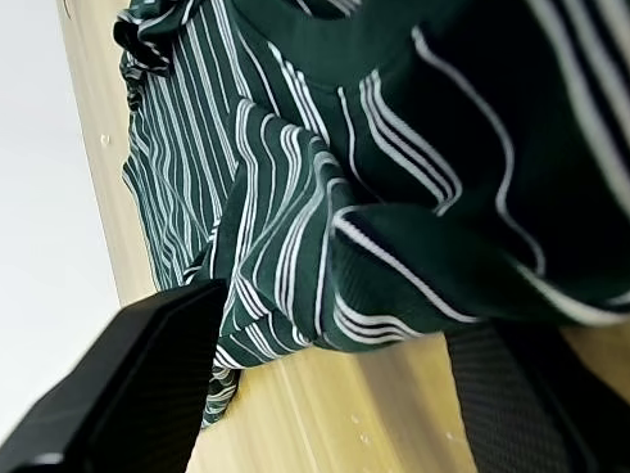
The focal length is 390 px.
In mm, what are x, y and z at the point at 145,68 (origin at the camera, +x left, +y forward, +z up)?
(117, 274, 115)

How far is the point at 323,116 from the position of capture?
0.11 m

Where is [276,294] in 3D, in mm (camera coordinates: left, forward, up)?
(12, 118, -18)

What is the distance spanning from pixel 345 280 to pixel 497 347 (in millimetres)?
28

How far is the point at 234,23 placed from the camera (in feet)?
0.51

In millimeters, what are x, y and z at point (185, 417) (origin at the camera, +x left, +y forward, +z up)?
(25, 73, -35)

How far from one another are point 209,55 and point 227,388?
175 mm

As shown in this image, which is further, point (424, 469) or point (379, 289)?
point (424, 469)

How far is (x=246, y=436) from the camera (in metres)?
0.21

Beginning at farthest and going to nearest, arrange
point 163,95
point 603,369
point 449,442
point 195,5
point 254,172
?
1. point 163,95
2. point 195,5
3. point 254,172
4. point 449,442
5. point 603,369

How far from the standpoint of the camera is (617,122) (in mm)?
63

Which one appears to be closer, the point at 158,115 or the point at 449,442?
the point at 449,442

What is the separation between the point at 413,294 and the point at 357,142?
43 mm

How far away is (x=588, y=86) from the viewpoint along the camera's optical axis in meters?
0.06

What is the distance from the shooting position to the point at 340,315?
0.256ft

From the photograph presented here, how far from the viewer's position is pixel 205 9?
195 mm

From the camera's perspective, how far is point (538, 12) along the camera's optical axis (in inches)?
2.59

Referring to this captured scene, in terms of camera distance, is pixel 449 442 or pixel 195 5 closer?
pixel 449 442

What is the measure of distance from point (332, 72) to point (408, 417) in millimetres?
98

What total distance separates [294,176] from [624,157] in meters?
0.08

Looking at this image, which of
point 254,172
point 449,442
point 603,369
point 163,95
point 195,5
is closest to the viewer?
point 603,369

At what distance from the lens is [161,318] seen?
0.07m
